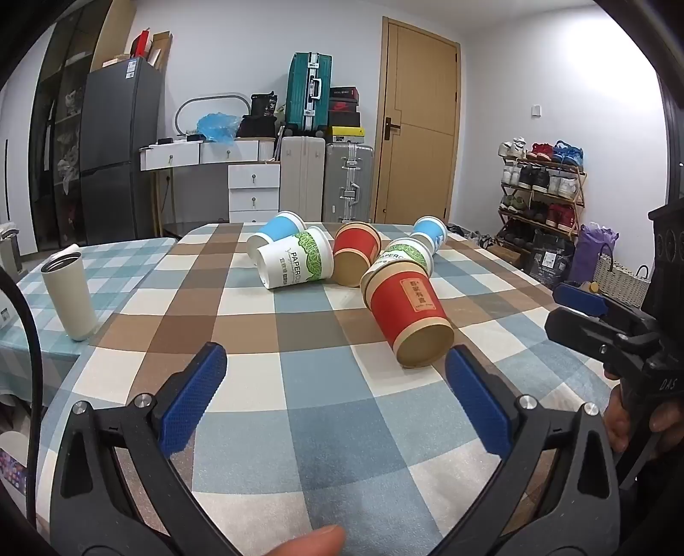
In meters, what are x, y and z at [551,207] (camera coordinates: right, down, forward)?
(1.451, -0.430, 1.296)

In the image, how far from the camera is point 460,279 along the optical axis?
0.402 metres

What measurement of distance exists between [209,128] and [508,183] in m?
2.200

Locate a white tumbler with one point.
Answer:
(71,295)

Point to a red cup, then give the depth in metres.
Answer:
(408, 319), 0.201 metres

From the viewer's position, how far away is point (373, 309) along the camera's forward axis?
25.0 centimetres

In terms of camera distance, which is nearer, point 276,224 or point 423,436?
point 423,436

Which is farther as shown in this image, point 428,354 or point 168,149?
point 168,149

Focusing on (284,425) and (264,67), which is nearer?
(284,425)

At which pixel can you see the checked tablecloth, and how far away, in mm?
(325,428), 156 mm

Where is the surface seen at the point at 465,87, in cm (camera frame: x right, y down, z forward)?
(150.1, -213.3, 223.3)

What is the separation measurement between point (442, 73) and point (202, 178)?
2.675m

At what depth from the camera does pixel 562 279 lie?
44.58 inches

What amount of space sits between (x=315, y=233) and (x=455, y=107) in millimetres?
2998

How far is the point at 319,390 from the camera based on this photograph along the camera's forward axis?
0.188 meters

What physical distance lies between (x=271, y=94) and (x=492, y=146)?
81.78 inches

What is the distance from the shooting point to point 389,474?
12.3cm

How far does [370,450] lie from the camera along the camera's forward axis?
14.1cm

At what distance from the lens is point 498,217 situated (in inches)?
83.18

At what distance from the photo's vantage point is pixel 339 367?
0.214m
